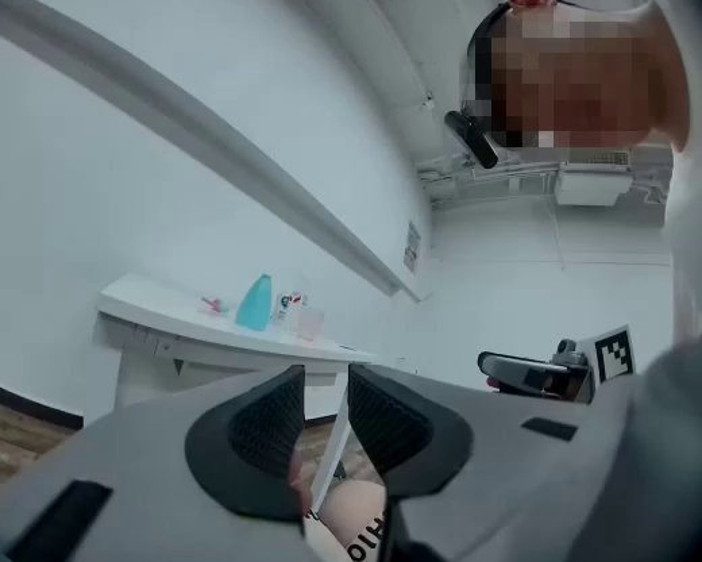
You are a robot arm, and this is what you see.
Q1. farther from camera: the point at (456, 310) or the point at (247, 441)?
A1. The point at (456, 310).

Q2. Distance of the point at (394, 355) from the lens?
A2. About 2.4 meters.

Q3. distance camera the point at (323, 147)
A3. About 1.1 meters.

Q4. Estimate the camera's range to the point at (412, 292).
A4. About 2.5 meters.

